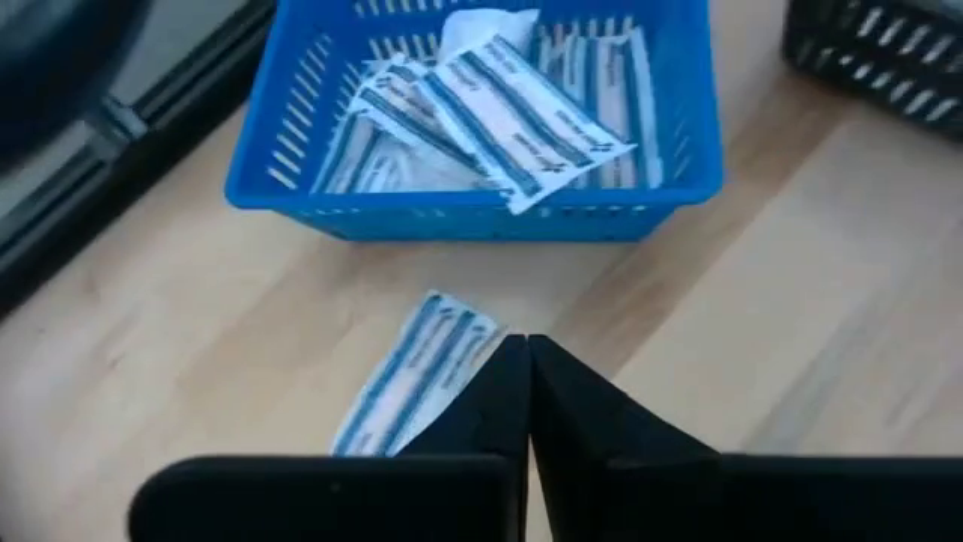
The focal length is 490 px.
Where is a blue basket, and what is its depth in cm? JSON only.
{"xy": [333, 35], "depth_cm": 20.2}
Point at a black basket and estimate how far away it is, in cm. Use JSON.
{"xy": [877, 45], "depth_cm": 16.1}
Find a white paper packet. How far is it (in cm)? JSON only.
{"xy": [516, 122], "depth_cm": 16.4}
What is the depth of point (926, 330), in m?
0.159
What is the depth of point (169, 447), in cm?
19.6
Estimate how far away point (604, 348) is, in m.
0.177
